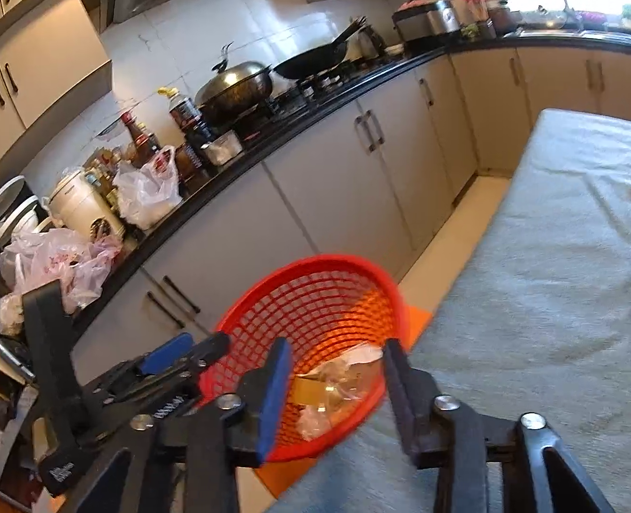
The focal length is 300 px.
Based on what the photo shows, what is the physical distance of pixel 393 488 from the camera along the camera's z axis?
0.12 m

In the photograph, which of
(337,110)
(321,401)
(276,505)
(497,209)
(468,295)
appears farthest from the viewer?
(337,110)

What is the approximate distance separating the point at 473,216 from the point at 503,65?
0.78 metres

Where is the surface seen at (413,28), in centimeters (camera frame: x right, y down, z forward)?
(46.9, -116.1, 110.0)

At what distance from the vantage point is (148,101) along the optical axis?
0.91m

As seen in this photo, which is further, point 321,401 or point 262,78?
point 262,78

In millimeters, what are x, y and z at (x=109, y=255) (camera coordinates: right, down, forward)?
(-463, -7, 543)

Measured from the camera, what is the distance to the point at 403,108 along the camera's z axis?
988mm

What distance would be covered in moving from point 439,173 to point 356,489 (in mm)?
1331

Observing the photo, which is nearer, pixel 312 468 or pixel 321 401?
pixel 312 468

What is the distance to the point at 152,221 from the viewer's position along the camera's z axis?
2.008 ft

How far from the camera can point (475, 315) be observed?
0.18 meters

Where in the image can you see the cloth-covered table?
[605,273]

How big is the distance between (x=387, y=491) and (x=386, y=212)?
99.9 cm

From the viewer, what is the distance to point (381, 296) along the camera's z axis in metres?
0.26

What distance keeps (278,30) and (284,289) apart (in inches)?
55.98

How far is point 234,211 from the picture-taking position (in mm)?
703

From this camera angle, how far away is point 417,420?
65 mm
